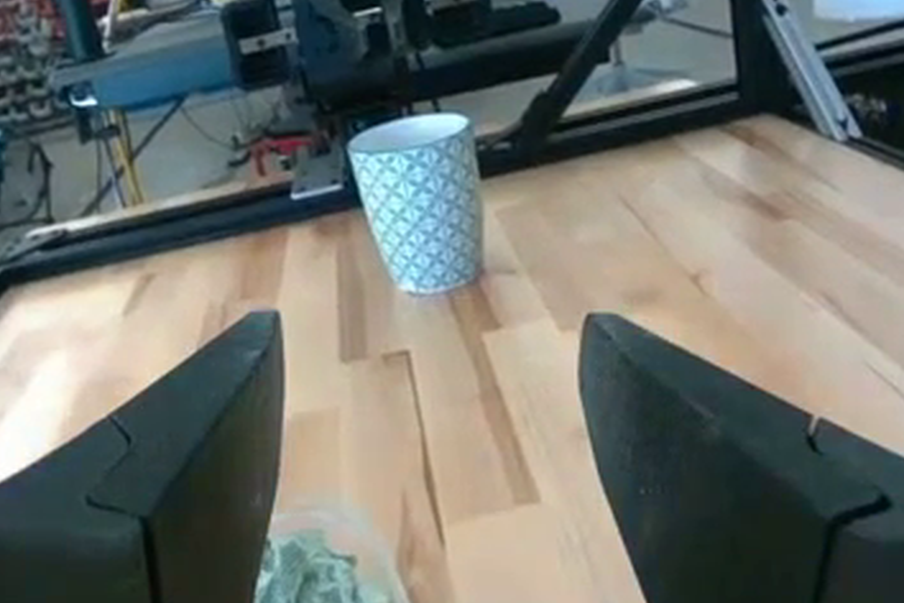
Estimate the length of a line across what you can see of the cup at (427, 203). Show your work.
Real size ≈ 7.0 cm
Endpoints: (369, 218), (478, 191)
Size in pixels = √((478 − 369)² + (218 − 191)²) = 112 px
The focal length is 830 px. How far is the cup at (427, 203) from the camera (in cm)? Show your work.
Distance = focal length × real size / size in pixels = 830 × 7.0 / 112 = 51.9 cm
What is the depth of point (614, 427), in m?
0.095
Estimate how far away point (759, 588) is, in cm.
6.7
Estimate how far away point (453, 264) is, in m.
0.516
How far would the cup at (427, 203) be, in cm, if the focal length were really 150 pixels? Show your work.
Distance = focal length × real size / size in pixels = 150 × 7.0 / 112 = 9.4 cm
